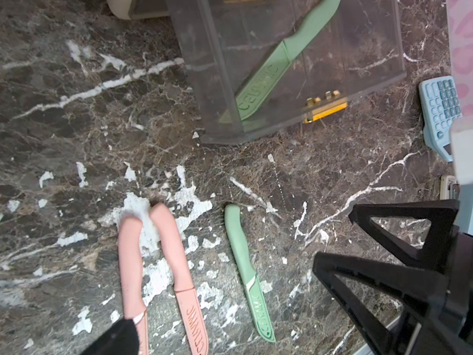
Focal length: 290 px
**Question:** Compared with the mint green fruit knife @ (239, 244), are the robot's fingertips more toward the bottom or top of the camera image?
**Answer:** bottom

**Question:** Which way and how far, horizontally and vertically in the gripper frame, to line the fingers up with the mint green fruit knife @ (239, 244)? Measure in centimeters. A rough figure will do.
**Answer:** left: 4 centimeters and down: 12 centimeters

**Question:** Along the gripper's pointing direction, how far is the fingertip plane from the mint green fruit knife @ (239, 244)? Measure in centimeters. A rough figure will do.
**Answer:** 19 centimeters

